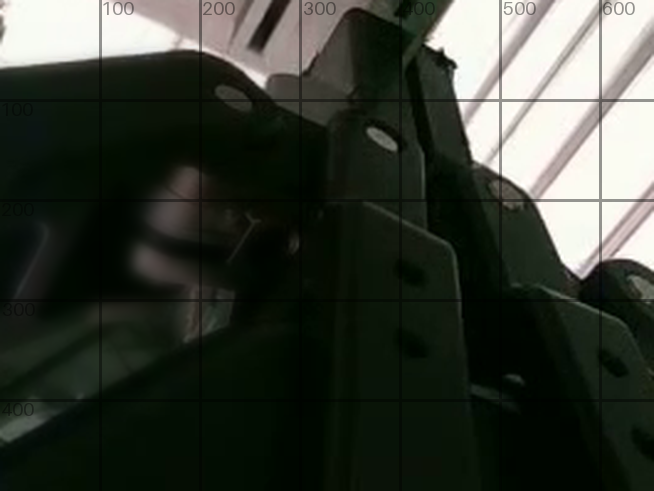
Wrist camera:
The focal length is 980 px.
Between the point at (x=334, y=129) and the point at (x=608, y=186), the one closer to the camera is the point at (x=334, y=129).
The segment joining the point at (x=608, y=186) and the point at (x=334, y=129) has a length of 0.258 metres.
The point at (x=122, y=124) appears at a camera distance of 0.098 metres.
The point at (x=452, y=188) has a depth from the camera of 0.127 metres.
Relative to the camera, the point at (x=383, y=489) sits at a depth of 0.068 metres.
